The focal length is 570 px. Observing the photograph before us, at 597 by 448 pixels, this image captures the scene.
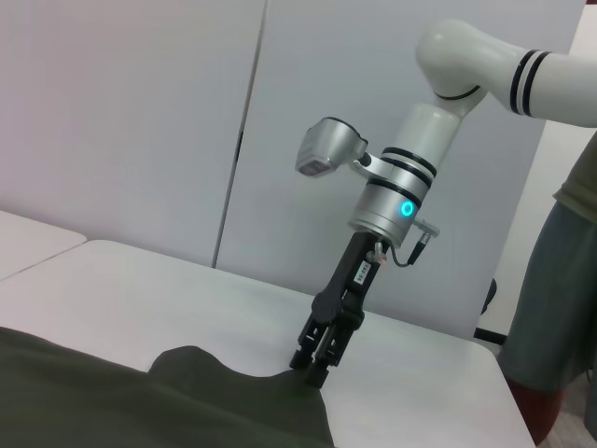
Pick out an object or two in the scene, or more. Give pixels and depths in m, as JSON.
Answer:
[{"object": "person", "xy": [560, 281], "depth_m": 0.939}]

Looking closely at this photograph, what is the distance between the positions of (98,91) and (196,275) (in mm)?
291

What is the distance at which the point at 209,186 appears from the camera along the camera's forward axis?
0.81m

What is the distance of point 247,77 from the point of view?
0.77 m

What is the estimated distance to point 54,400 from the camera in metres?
0.45

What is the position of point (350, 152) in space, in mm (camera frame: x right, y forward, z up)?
(52, 505, 67)

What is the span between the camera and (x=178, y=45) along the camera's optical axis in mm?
770

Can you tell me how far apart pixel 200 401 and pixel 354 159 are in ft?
0.82

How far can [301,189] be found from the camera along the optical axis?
79.6 centimetres

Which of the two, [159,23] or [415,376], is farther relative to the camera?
[159,23]

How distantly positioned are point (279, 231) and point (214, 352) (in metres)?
0.27

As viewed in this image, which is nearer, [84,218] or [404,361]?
[404,361]

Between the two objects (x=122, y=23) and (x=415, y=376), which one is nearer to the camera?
(x=415, y=376)

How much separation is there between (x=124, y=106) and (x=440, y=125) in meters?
0.46

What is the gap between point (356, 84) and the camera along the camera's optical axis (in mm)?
754

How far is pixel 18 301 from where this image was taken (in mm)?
595

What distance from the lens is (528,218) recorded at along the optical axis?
2093 millimetres

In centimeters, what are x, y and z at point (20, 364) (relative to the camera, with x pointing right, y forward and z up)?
(-22.7, 48.1, -11.5)
